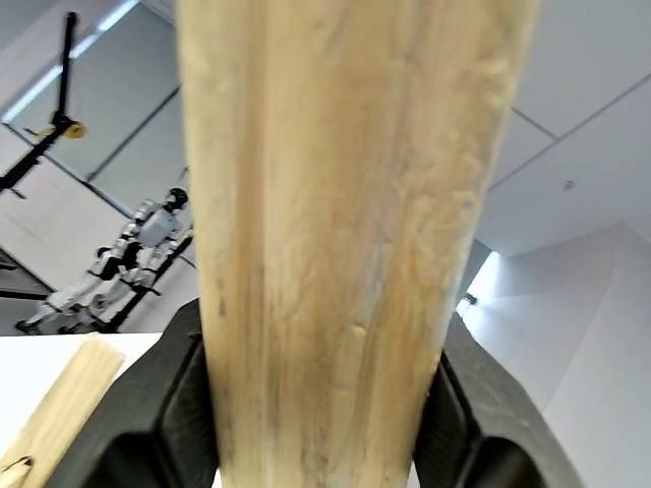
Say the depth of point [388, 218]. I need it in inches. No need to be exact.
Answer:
2
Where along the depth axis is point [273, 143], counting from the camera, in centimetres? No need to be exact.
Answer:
5
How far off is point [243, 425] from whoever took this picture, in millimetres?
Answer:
65
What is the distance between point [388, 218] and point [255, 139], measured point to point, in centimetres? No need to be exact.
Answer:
3
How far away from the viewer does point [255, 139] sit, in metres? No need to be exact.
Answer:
0.05
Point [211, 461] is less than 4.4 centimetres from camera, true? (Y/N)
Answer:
N
